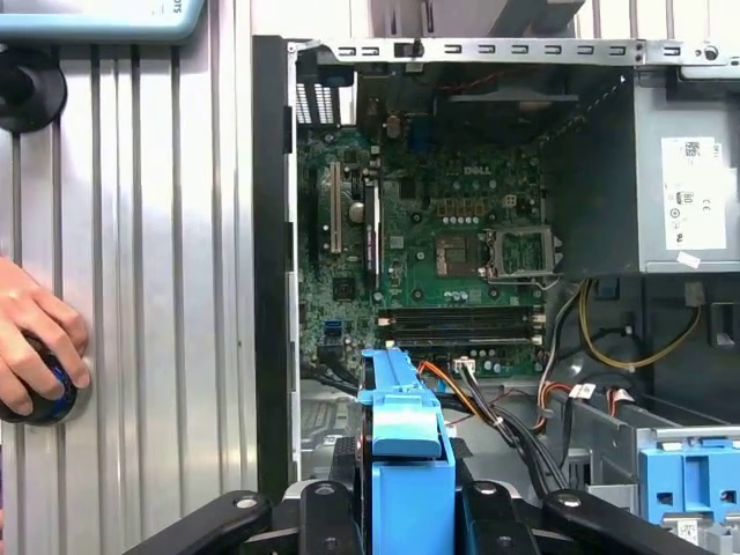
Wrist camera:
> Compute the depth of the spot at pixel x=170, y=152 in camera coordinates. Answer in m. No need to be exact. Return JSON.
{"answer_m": 0.46}
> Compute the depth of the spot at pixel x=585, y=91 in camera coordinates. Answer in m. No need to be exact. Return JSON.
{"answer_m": 0.34}
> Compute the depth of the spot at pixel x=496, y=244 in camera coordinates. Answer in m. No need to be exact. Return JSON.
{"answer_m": 0.44}
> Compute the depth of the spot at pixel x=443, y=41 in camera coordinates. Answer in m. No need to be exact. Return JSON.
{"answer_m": 0.29}
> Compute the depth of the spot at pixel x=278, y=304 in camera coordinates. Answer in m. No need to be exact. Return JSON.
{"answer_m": 0.29}
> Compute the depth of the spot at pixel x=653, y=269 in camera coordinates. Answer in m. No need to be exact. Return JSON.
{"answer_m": 0.31}
